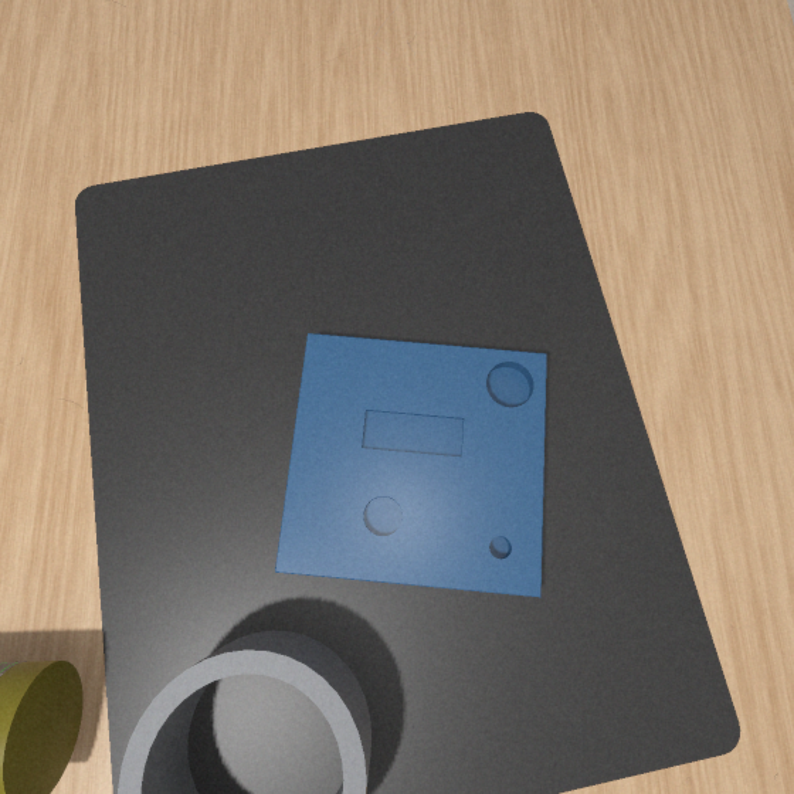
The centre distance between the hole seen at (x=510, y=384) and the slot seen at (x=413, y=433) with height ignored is 55 mm.
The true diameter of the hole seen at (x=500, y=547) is 11 mm.
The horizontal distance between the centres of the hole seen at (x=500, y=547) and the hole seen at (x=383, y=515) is 58 mm.
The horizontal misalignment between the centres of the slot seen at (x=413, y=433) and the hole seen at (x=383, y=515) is 43 mm.
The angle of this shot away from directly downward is 14°.
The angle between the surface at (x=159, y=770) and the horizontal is 90°.
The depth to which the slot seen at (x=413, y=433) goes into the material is 3 mm.
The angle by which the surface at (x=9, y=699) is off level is 41°.
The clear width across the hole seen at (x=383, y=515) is 19 mm.
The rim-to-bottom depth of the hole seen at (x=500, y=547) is 8 mm.
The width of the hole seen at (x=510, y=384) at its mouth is 24 mm.
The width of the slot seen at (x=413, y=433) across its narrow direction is 20 mm.
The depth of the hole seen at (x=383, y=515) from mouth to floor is 5 mm.
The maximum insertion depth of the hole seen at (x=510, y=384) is 9 mm.
